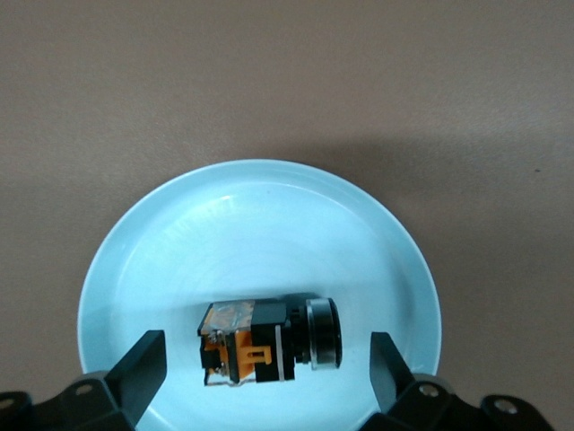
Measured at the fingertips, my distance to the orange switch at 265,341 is 0.009 meters.
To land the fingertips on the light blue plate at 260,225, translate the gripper 0.005 meters left, 0.057 meters up and 0.022 meters forward.
